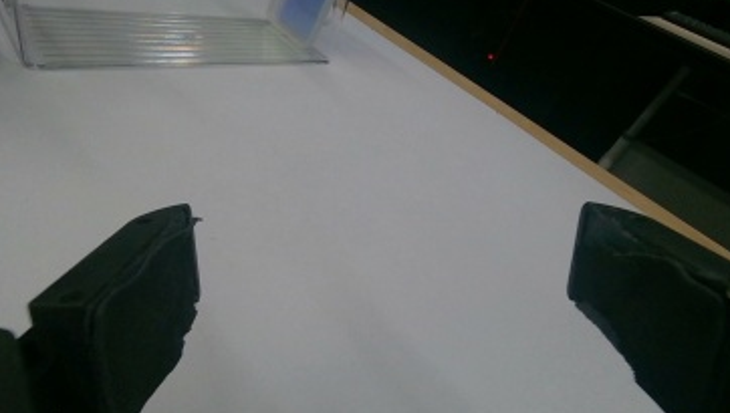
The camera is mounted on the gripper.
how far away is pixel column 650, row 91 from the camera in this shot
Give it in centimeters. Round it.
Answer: 142 cm
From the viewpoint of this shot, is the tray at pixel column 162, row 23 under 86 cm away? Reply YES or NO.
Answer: YES
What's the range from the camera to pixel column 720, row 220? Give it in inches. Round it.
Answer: 57 in
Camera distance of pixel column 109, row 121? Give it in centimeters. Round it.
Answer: 25 cm
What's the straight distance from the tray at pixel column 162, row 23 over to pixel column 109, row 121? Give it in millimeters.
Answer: 161 mm
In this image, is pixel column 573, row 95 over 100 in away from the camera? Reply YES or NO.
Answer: NO
